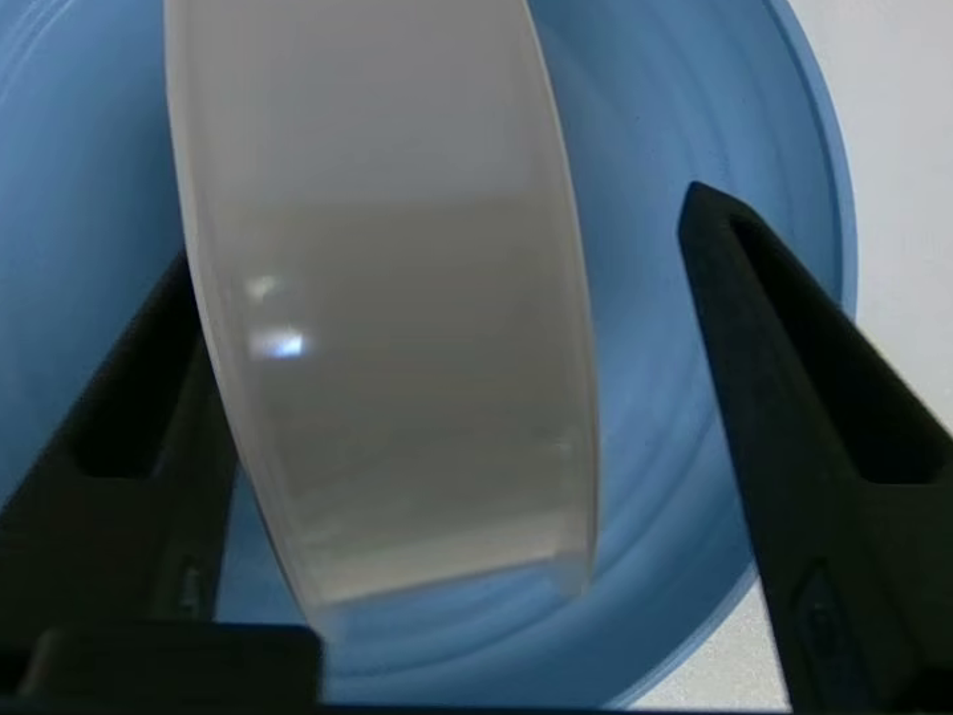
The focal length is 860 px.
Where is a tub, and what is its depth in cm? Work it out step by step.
Location: (377, 219)
Edge pixels: (193, 278), (574, 202)
Apparent span = √((574 − 193)² + (278 − 202)²) = 389 px
Physical span ≈ 4.1 cm
Distance = focal length × physical span ÷ apparent span = 860 × 4.1 ÷ 389 = 9.1 cm
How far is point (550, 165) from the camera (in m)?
0.091
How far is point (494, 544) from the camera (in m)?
0.104
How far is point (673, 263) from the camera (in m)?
0.191
